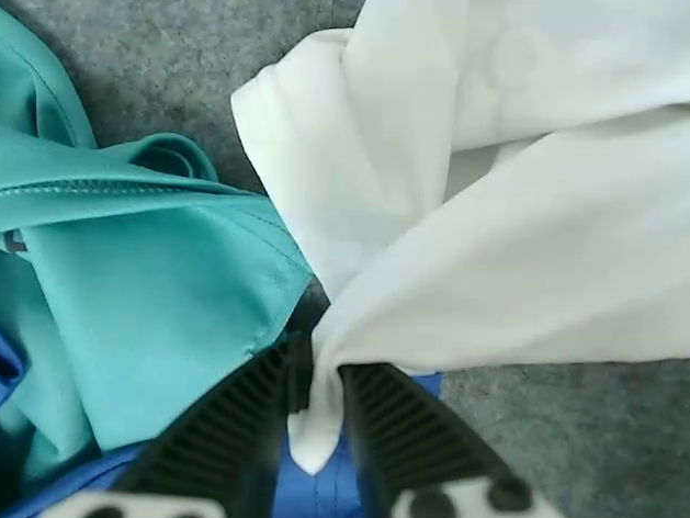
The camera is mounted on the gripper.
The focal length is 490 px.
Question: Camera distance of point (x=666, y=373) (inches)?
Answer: 7.1

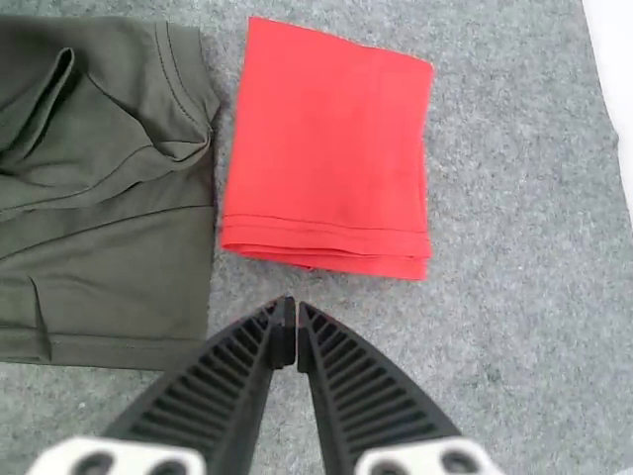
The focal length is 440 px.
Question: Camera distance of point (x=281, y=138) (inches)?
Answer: 11.3

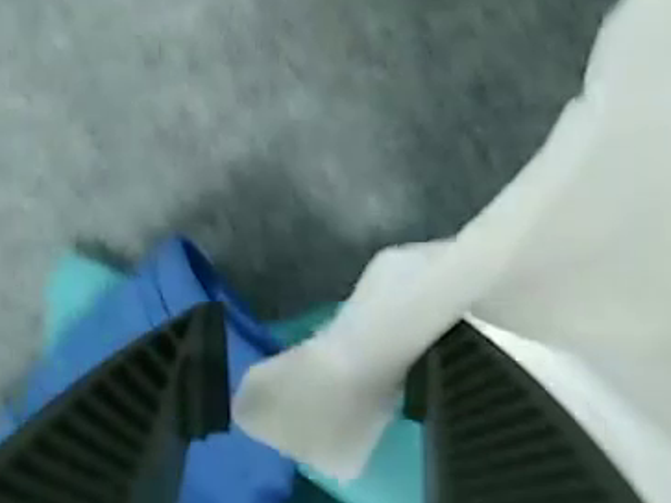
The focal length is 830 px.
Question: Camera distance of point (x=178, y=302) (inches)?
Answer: 8.7

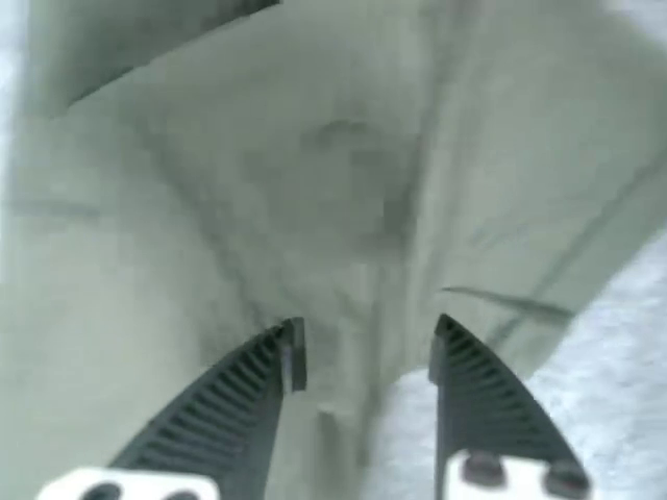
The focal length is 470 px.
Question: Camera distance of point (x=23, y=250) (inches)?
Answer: 6.2

